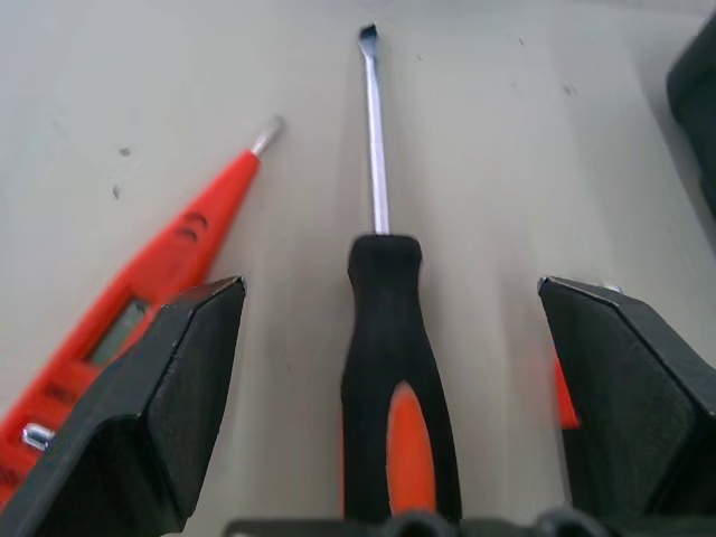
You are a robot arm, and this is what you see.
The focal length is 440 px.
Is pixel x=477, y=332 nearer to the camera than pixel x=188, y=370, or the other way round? Pixel x=188, y=370.
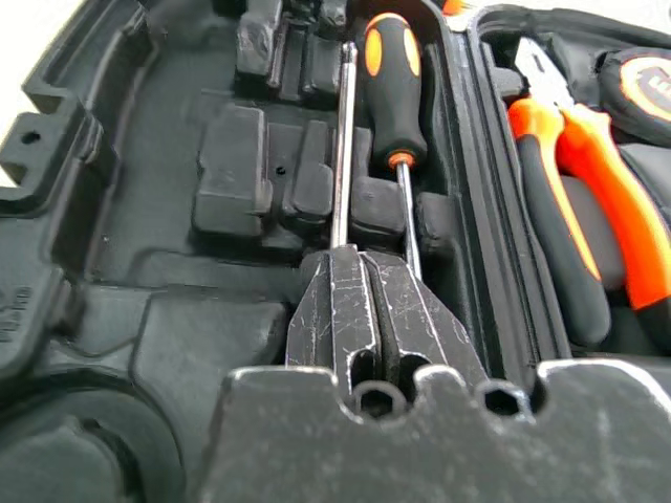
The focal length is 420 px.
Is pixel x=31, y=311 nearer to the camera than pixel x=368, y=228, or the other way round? Pixel x=31, y=311.
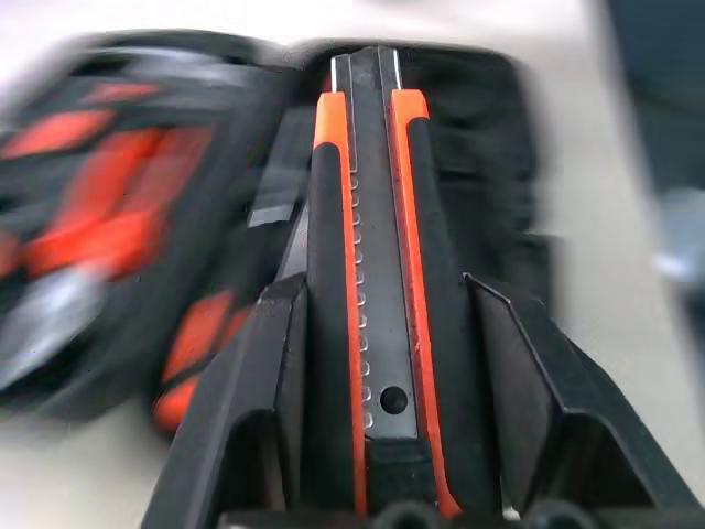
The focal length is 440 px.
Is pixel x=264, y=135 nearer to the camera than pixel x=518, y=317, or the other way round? Pixel x=518, y=317.
